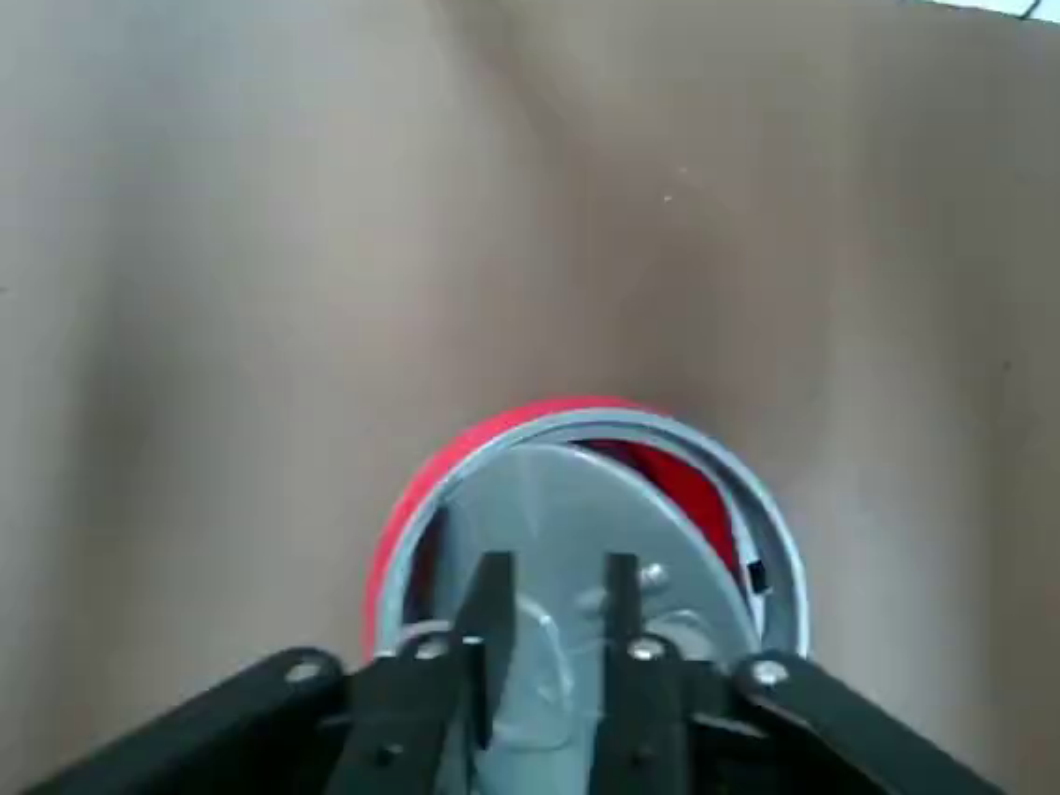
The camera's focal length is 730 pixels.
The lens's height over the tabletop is 48.4 centimeters.
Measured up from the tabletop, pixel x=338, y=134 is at 0.0 centimeters.
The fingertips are 32.4 centimeters off the tabletop.
